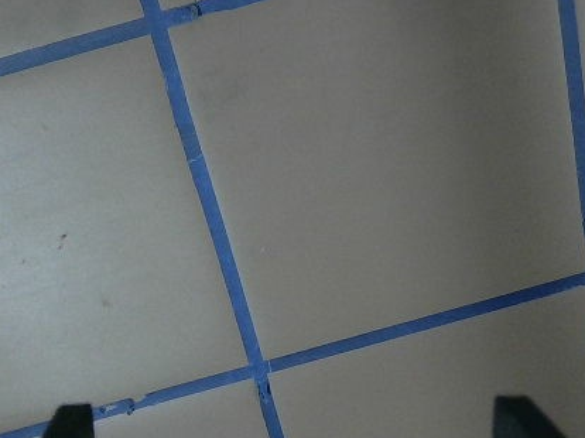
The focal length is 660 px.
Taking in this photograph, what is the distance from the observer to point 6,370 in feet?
1.412

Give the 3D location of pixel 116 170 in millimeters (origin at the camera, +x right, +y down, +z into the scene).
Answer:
(-107, -30, 394)

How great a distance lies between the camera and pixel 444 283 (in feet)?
1.496

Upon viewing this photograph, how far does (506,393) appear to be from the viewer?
0.497 meters

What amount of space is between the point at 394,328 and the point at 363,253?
0.204ft

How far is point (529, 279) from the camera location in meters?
0.465

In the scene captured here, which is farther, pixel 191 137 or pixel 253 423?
pixel 253 423

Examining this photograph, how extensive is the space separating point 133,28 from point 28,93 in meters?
0.073

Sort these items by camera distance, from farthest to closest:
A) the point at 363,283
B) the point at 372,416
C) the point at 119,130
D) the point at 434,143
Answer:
1. the point at 372,416
2. the point at 363,283
3. the point at 434,143
4. the point at 119,130

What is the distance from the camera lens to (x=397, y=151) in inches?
16.42

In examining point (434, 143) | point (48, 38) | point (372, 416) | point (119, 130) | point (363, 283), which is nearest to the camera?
point (48, 38)

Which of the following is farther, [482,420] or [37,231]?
[482,420]

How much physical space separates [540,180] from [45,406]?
36.2 cm

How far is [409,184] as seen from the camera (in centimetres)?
42.6

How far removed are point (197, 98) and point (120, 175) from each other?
0.221 feet

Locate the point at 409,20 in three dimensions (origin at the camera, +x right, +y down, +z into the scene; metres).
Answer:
(0.069, -0.117, 0.388)

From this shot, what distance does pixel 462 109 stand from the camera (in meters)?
0.413

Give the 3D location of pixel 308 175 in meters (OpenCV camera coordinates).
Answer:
(0.010, -0.027, 0.414)

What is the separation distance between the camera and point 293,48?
0.384 metres

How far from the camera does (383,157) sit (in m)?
0.417

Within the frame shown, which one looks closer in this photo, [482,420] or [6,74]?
[6,74]

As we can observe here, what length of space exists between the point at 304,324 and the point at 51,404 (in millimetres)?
181

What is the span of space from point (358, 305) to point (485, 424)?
5.64 inches
